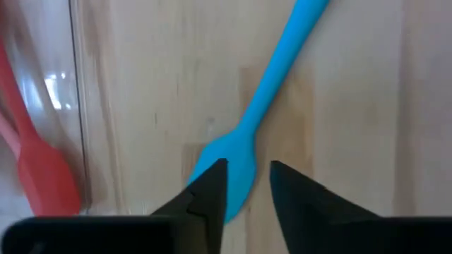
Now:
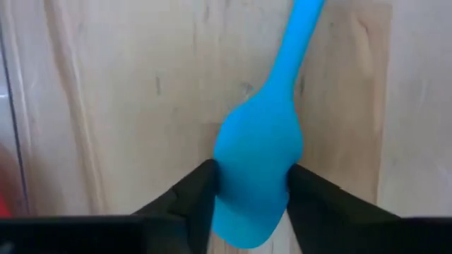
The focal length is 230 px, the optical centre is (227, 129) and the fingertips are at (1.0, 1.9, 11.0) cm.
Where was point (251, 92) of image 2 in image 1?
[216, 126]
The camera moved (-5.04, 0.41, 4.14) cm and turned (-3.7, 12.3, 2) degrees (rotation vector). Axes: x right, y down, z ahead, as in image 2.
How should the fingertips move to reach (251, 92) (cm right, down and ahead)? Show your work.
Same point in image 1: (216, 126)
Lens distortion: small
Corrected for the turn = (216, 126) rotated by (3.7, -12.3, -2) degrees = (165, 112)
Shift in x = 165 − 251 = -86 px
Pixels from centre = 165 − 227 = -62 px
Depth = (focal length × move right − pixels from centre × move ahead) / shift = (230 × (-5.04) − (-62) × 4.14) / (-86) = (-1159.2 − (-256.68)) / (-86) = -902.52 / (-86) = 10.5 cm
Right of the camera = (x − centre x) × depth / focal length = (251 − 227) × 10.5 / 230 = 1.1 cm
Down from the camera = (y − centre y) × depth / focal length = (92 − 129) × 10.5 / 230 = -1.7 cm
Offset = (right, down, depth) − fingertips = (1.1, -1.7, 10.5) − (1.0, 1.9, 11.0) = (0.1, -3.6, -0.5) cm
Between the fingers? no
